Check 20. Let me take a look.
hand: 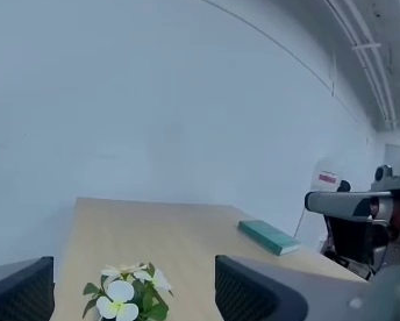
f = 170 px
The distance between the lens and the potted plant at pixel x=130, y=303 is 6.1 inches.
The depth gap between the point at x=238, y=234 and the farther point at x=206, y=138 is 13.0 inches.
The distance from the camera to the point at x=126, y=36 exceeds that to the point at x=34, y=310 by 28.8 inches.
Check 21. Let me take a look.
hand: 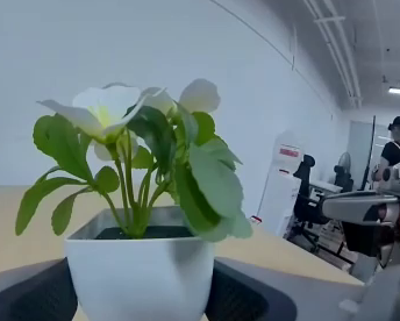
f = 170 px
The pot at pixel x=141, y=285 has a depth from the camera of 2.3 inches.
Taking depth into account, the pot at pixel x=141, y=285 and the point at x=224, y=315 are 1.6 inches apart.
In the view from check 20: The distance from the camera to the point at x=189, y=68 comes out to 38.4 inches.
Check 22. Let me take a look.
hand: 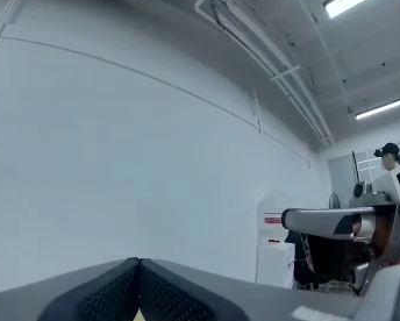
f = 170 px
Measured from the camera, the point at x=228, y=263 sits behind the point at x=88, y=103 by 19.2 inches.
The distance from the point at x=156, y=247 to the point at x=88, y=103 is 33.4 inches.
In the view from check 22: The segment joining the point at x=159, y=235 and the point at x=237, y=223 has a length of 30.1 inches.
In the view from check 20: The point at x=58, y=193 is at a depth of 25.8 inches.
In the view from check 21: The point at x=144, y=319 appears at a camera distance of 2.4 inches.
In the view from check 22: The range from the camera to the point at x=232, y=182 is 58.2 inches.
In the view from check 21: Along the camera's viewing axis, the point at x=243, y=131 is 58.8 inches out.
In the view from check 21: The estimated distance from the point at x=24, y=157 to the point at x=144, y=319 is 33.6 inches.
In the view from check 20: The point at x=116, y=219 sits 23.2 inches from the camera.
